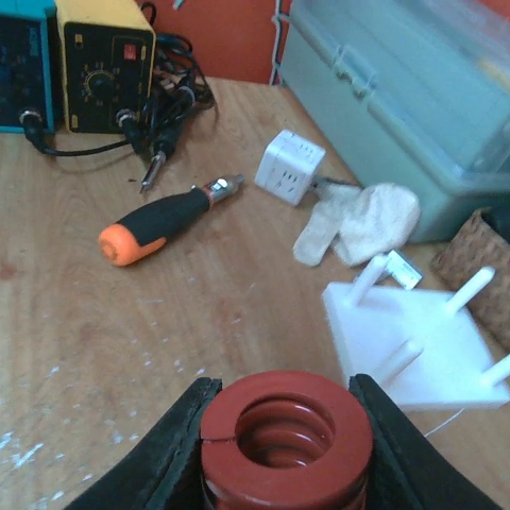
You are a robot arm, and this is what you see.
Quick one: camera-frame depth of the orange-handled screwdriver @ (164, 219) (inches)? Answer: 13.8 in.
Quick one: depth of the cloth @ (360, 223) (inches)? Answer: 17.3 in.
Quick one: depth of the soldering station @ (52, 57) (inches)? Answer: 15.0 in.
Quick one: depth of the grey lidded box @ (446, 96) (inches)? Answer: 16.7 in.
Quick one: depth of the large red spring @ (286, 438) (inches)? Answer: 3.1 in.
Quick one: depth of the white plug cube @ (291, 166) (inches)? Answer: 17.3 in.
